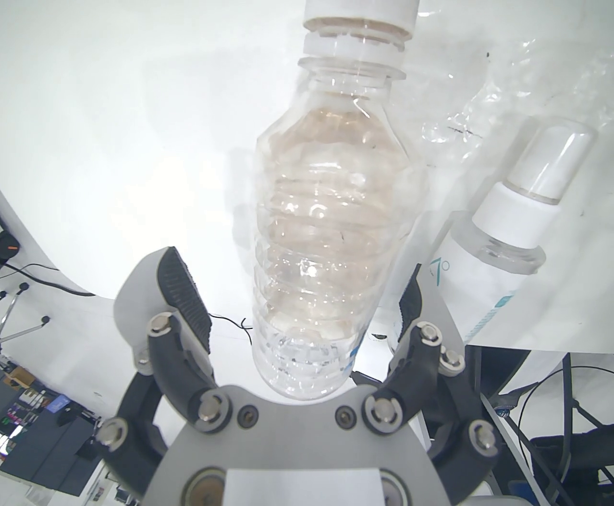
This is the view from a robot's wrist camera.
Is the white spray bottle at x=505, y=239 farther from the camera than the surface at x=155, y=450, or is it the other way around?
The white spray bottle at x=505, y=239.
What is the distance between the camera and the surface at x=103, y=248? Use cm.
17.8 cm.
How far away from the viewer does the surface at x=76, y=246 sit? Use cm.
18.3 cm.
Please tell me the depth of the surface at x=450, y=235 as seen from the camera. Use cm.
11.0 cm.
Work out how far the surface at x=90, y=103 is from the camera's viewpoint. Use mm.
110 mm.
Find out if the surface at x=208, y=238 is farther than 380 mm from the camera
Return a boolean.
False
